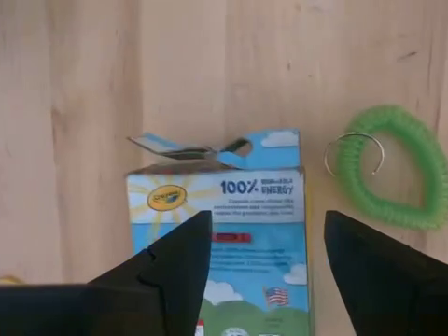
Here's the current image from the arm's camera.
- end effector lateral offset to the blue-white crayon packet at pixel (219, 243) (cm): left by 2.0
